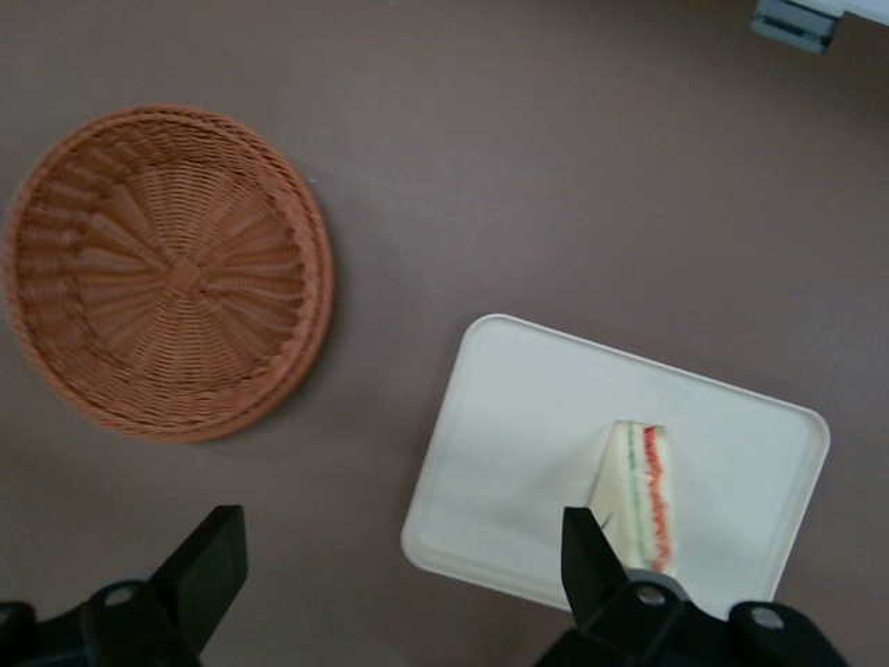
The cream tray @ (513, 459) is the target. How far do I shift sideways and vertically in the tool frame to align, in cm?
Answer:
Go 7.9 centimetres to the right and 12.6 centimetres down.
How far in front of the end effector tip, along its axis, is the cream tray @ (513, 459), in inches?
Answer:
About 14.0 inches.
